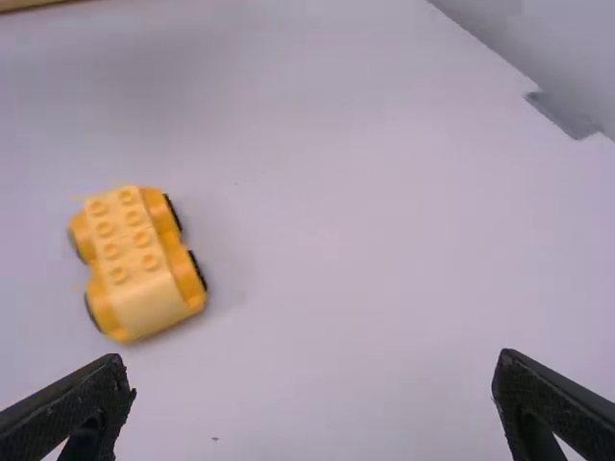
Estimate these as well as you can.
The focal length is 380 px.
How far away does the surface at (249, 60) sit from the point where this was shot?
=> Approximately 14.4 inches.
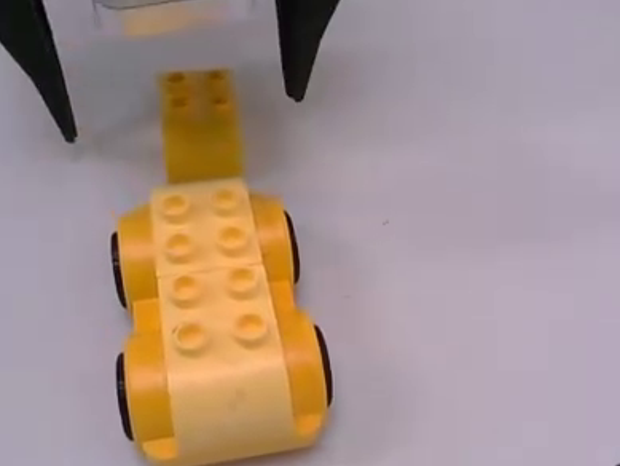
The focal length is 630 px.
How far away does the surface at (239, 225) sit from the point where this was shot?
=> Approximately 7.5 inches.
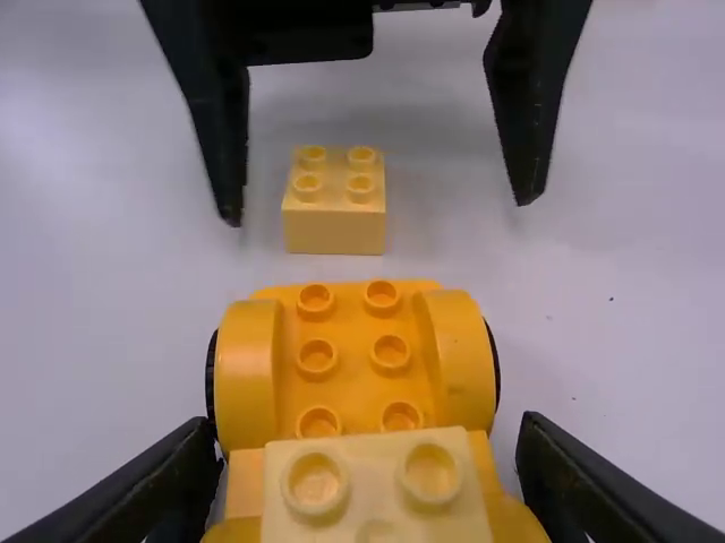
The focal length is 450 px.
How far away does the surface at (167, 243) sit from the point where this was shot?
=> Approximately 6.1 inches.
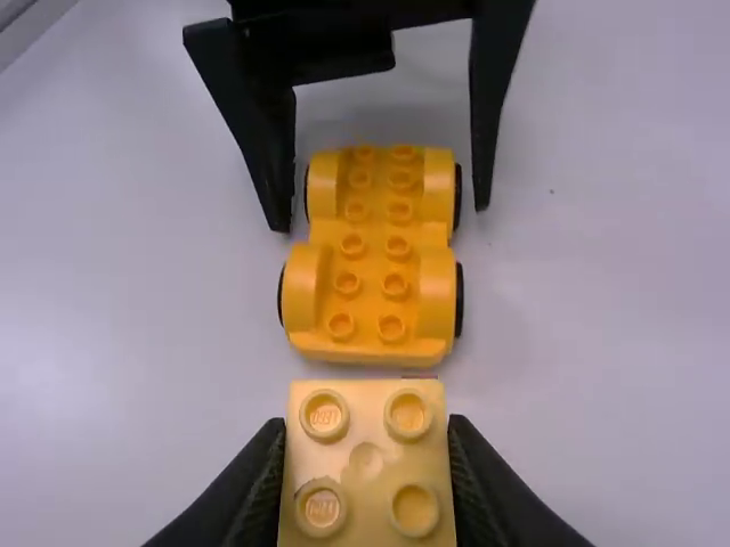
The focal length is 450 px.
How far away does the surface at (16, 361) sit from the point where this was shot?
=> Approximately 6.8 inches.
